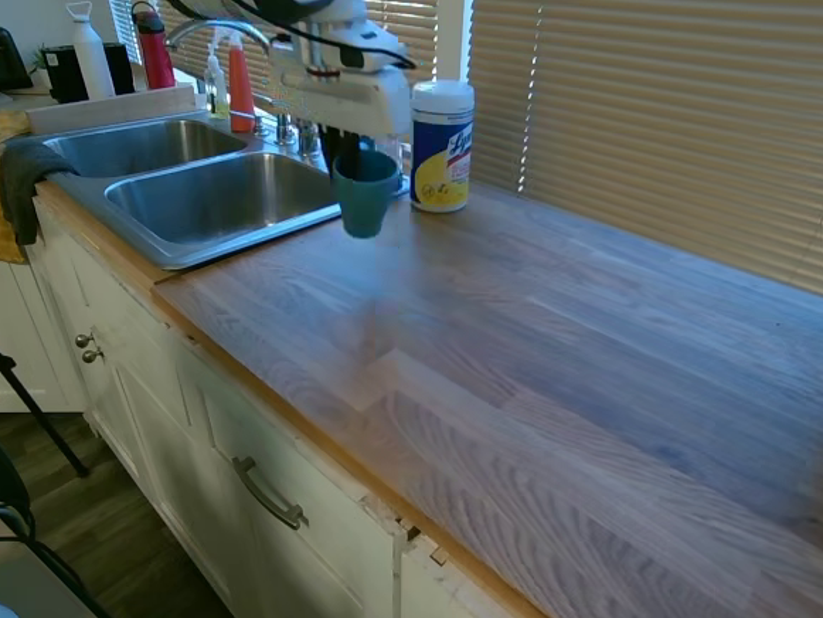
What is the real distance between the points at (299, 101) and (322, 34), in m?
0.12
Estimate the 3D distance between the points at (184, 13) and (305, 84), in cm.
14.9
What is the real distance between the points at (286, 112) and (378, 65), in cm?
18.4
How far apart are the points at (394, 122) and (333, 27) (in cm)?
11.4
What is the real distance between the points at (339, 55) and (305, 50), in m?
0.04
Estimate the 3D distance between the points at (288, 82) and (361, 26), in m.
0.14
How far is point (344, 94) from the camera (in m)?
0.64
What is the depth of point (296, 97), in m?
0.69
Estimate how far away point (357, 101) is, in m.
0.63
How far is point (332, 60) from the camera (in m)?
0.60
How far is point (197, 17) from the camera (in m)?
0.58
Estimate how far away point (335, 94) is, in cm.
65.0
